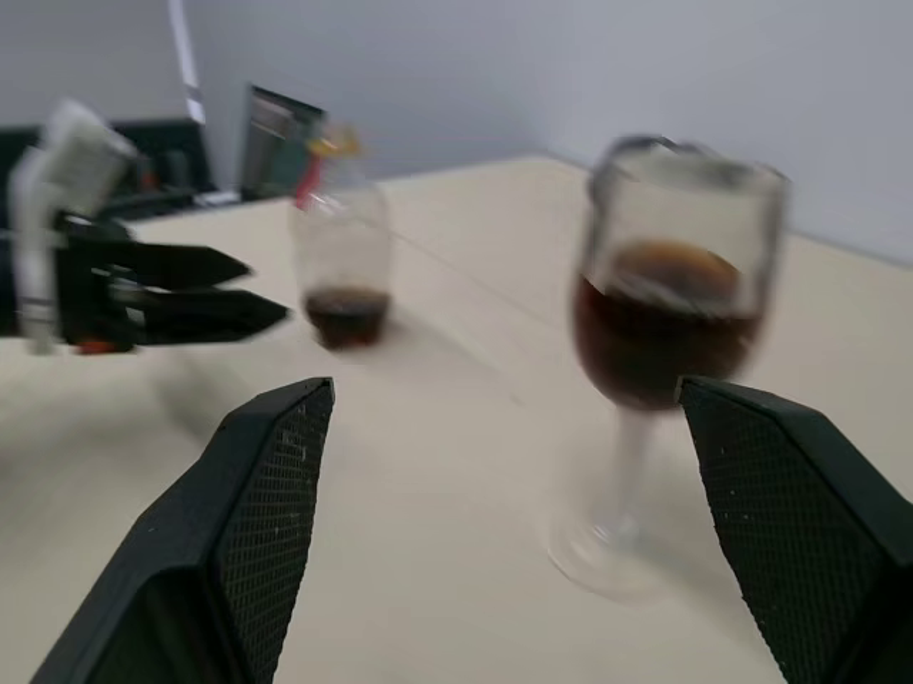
Find the bottle in the camera frame (x right, y down, z forward) and report its coordinates in metres.
(-0.068, -0.080, 0.359)

Where in 3D space is the drink, relative to the camera? Use the camera axes x right, y down, z forward and give the answer in metres.
(0.067, -0.006, 0.175)

